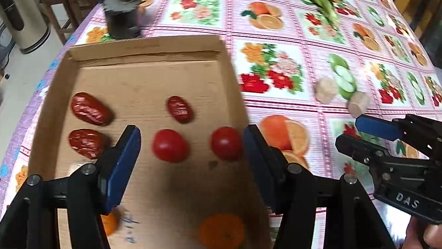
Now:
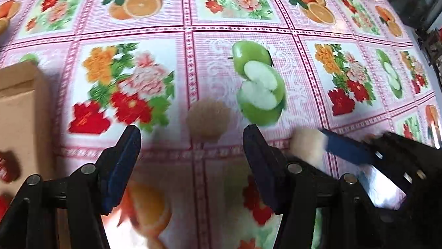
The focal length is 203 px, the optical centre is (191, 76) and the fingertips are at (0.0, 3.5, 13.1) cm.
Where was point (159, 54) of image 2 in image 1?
[290, 53]
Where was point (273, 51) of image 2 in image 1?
[348, 62]
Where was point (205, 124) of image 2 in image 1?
[324, 94]
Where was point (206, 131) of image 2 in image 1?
[324, 98]
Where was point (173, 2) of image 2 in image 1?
[289, 24]
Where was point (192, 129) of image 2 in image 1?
[316, 96]
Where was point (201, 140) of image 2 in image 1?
[320, 102]
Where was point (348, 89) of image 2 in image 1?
[389, 91]
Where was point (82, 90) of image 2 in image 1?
[244, 66]
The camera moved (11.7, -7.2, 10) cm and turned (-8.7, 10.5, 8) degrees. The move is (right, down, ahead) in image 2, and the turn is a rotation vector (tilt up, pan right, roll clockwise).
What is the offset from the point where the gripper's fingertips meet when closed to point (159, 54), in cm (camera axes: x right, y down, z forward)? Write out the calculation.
In image 1: (290, 53)
Lens distortion: too large to triangulate
Estimated depth ~ 18.7 cm
Right of the camera = (x - centre x) * depth / focal length = (159 - 191) * 18.7 / 203 = -2.9 cm
Down from the camera = (y - centre y) * depth / focal length = (54 - 76) * 18.7 / 203 = -2.0 cm
Offset = (right, down, depth) - fingertips = (-2.9, -2.0, 18.7) - (0.0, 3.5, 13.1) = (-2.9, -5.5, 5.6) cm
Would closing now pinch that exact spot? no
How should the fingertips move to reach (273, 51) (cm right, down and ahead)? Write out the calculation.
In image 1: (348, 62)
Lens distortion: too large to triangulate
Estimated depth ~ 19.5 cm
Right of the camera ~ 8.4 cm
Down from the camera ~ -2.5 cm
Offset = (right, down, depth) - fingertips = (8.4, -2.5, 19.5) - (0.0, 3.5, 13.1) = (8.4, -6.0, 6.4) cm
Would closing now pinch that exact spot? no
